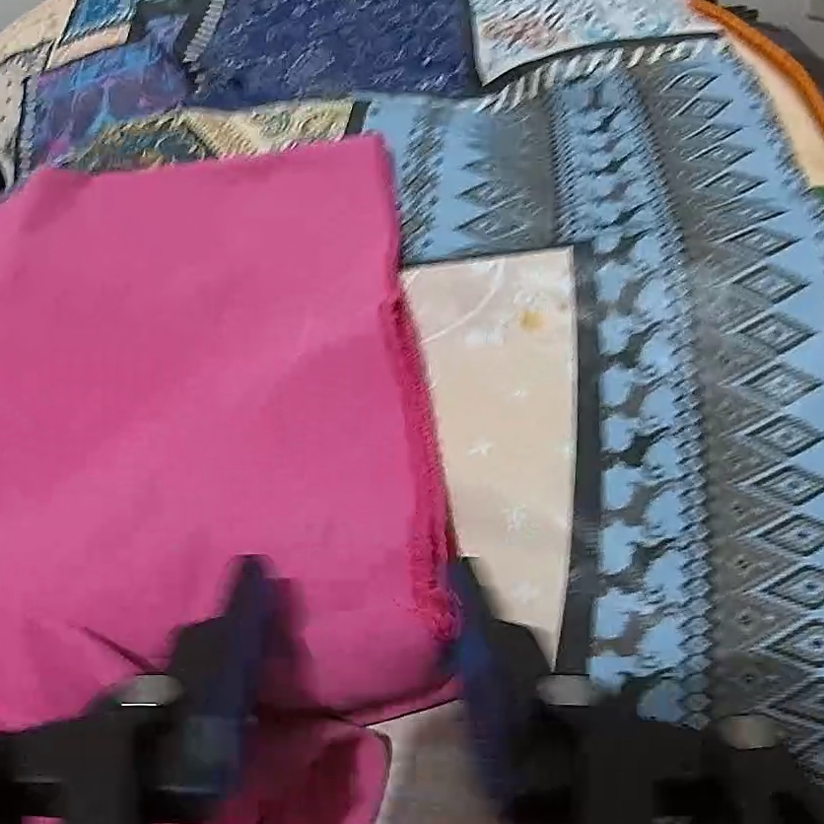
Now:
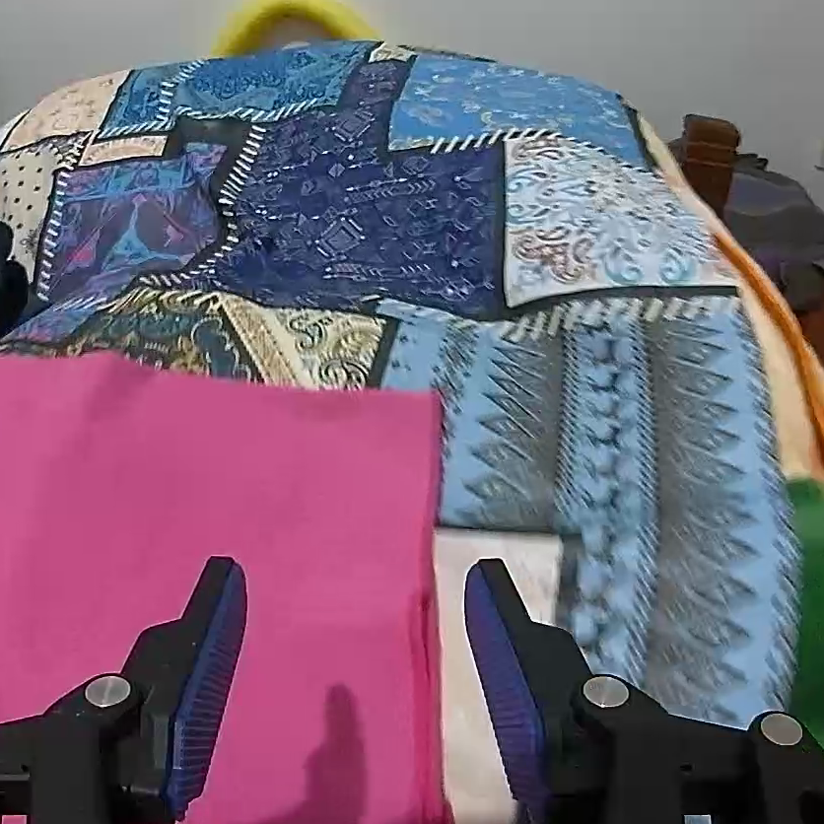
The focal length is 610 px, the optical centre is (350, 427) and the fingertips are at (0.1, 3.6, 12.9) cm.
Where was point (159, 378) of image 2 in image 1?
[100, 178]
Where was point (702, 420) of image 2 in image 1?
[707, 139]
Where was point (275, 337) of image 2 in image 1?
[239, 132]
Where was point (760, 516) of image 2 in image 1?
[793, 214]
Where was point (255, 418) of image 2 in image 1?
[204, 190]
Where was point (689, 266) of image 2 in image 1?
[665, 20]
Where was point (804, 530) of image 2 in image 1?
out of view
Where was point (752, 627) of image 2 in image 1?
[812, 322]
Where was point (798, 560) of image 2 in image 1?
out of view
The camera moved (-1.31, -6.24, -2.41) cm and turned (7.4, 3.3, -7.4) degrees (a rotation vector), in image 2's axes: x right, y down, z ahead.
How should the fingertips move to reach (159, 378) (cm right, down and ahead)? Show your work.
Match in image 1: (100, 178)
Lens distortion: too large to triangulate
Depth by eye ≈ 26.1 cm
Right of the camera ≈ -8.5 cm
Down from the camera ≈ -2.2 cm
From the fingertips = (right, down, depth) − fingertips = (-8.5, -2.2, 26.1) − (0.1, 3.6, 12.9) = (-8.6, -5.8, 13.2) cm
Between the fingers? no
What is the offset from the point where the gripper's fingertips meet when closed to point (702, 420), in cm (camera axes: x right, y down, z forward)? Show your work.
Match in image 1: (707, 139)
Lens distortion: too large to triangulate
Depth by eye ≈ 22.2 cm
Right of the camera ≈ 14.6 cm
Down from the camera ≈ -0.3 cm
From the fingertips = (right, down, depth) − fingertips = (14.6, -0.3, 22.2) − (0.1, 3.6, 12.9) = (14.5, -3.9, 9.3) cm
Between the fingers? no
